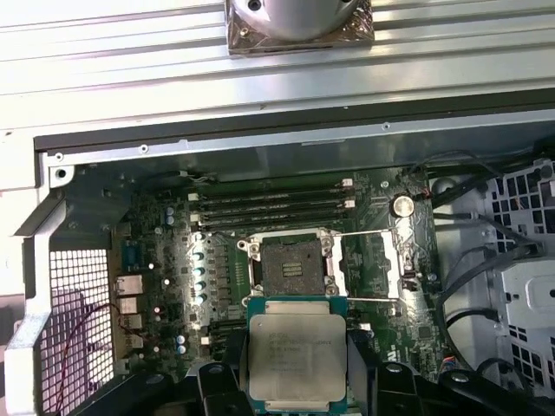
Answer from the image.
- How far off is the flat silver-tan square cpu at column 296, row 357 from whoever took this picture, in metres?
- 0.155 m.
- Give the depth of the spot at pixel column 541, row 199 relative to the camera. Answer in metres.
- 0.277 m.
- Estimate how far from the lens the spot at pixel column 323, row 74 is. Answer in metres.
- 0.377 m.
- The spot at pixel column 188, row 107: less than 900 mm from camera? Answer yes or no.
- Yes.
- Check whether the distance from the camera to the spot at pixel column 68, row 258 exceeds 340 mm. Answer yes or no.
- No.
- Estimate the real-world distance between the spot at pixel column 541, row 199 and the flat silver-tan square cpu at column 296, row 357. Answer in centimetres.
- 25.3 cm.
